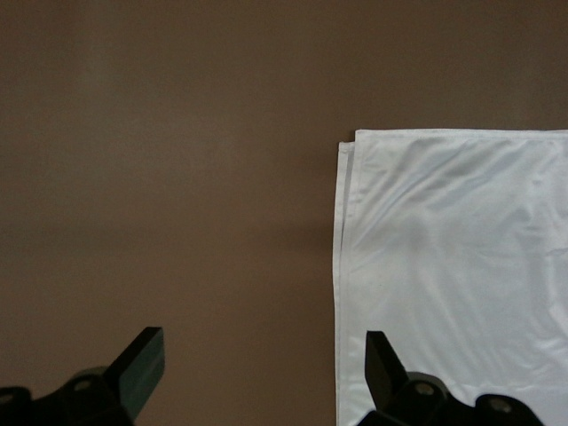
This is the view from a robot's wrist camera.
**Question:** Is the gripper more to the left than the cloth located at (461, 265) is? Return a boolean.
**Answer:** True

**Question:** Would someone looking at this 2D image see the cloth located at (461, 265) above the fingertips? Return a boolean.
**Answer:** True

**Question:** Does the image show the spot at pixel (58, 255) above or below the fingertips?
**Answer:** Above

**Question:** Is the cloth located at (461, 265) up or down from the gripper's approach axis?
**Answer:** Down

